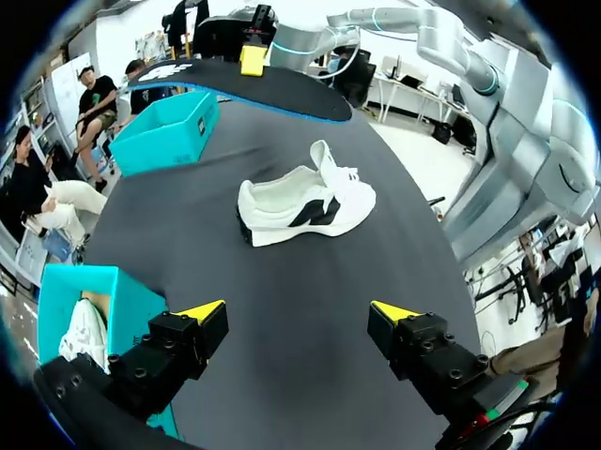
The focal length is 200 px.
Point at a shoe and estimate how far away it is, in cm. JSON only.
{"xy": [326, 202], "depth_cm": 34.6}
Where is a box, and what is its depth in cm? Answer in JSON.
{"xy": [167, 136], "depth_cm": 40.1}
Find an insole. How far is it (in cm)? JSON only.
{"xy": [288, 91], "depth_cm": 16.2}
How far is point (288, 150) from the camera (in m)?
0.556
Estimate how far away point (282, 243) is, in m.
0.376
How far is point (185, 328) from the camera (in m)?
0.060
